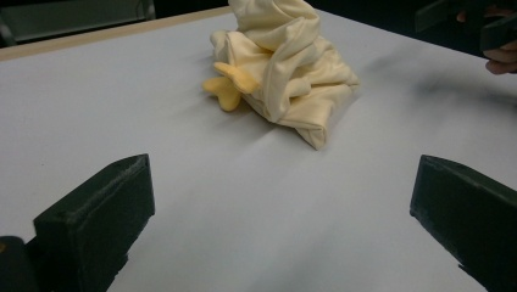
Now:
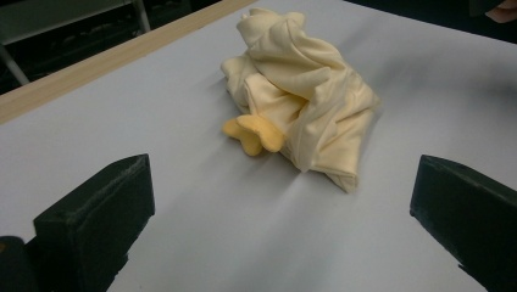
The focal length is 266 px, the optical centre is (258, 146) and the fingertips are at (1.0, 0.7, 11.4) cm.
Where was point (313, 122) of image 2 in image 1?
[283, 62]
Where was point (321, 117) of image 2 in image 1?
[291, 57]
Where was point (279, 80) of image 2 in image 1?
[259, 37]
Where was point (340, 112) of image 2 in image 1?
[315, 74]
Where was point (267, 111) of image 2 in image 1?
[245, 65]
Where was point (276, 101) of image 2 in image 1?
[254, 56]
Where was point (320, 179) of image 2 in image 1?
[290, 136]
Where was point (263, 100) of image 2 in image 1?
[242, 52]
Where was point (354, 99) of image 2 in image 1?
[330, 68]
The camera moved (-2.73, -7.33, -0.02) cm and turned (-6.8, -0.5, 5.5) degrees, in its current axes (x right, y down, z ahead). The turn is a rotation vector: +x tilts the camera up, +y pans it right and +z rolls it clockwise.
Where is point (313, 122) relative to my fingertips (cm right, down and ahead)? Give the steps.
In image 1: (283, 62)
Lens distortion: small
With the camera's turn undone = (283, 62) rotated by (6.8, 0.5, -5.5) degrees = (276, 23)
Parallax in y = 23 - 122 = -99 px
Pixels from centre = 23 - 146 = -123 px
Depth = (focal length * move down - pixels from centre * move ahead) / parallax = (266 * (-7.33) - (-123) * (-0.02)) / (-99) = (-1949.78 - 2.46) / (-99) = -1952.24 / (-99) = 19.7 cm
Right of the camera = (x - centre x) * depth / focal length = (313 - 258) * 19.7 / 266 = 4.1 cm
Down from the camera = (y - centre y) * depth / focal length = (122 - 146) * 19.7 / 266 = -1.8 cm
From the fingertips = (right, down, depth) - fingertips = (4.1, -1.8, 19.7) - (1.0, 0.7, 11.4) = (3.1, -2.5, 8.3) cm
Between the fingers? no
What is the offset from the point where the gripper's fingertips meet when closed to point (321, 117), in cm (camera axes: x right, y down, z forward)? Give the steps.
In image 1: (291, 57)
Lens distortion: small
With the camera's turn undone = (291, 57) rotated by (6.8, 0.5, -5.5) degrees = (284, 17)
Parallax in y = 17 - 117 = -100 px
Pixels from centre = 17 - 146 = -129 px
Depth = (focal length * move down - pixels from centre * move ahead) / parallax = (266 * (-7.33) - (-129) * (-0.02)) / (-100) = (-1949.78 - 2.58) / (-100) = -1952.36 / (-100) = 19.5 cm
Right of the camera = (x - centre x) * depth / focal length = (321 - 258) * 19.5 / 266 = 4.6 cm
Down from the camera = (y - centre y) * depth / focal length = (117 - 146) * 19.5 / 266 = -2.1 cm
From the fingertips = (right, down, depth) - fingertips = (4.6, -2.1, 19.5) - (1.0, 0.7, 11.4) = (3.6, -2.8, 8.1) cm
Between the fingers? no
